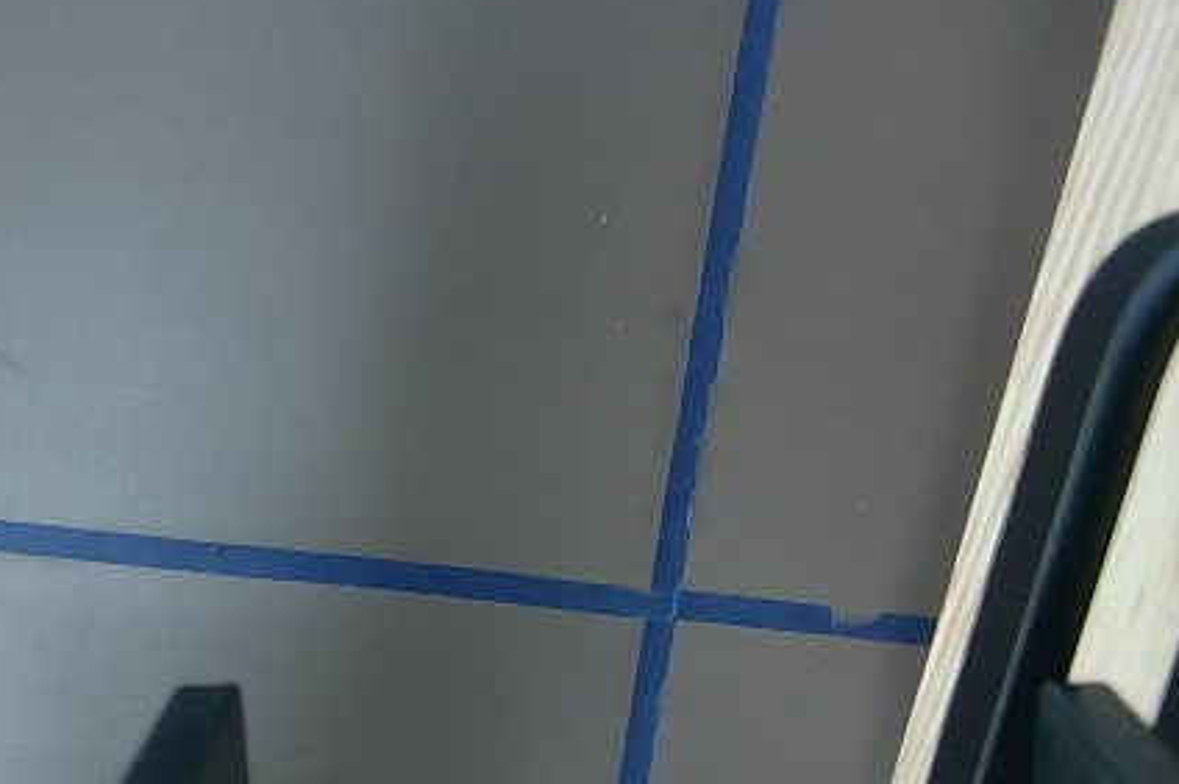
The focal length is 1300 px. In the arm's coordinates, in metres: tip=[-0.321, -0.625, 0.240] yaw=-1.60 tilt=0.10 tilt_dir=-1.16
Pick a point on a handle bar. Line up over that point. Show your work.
Handle bar: at (1074, 462)
Where the gripper would land: (527, 399)
Gap right in the image ≈ 0.044 m
Gap up in the image ≈ 0.034 m, after correcting for the viewing angle (in raw pixels, the point is below the landing spot)
Image right, in the arm's axes = (cos(yaw), sin(yaw)) = (cos(-1.60), sin(-1.60)) = (-0.029, -1.000)
Image up, in the arm's axes = (-sin(yaw), cos(yaw)) = (1.000, -0.029)
Move = gap right × image right + gap up × image up = 0.044 × (-0.029, -1.000) + 0.034 × (1.000, -0.029) = (0.033, -0.045) m
New position = tip + move = (-0.321, -0.625) + (0.033, -0.045) = (-0.288, -0.670) m
Length of the move = √(0.033² + (-0.045)²) = 0.056 m
Lined up before moving (within 0.02 m)? 0.056 ≥ 0.02, so no
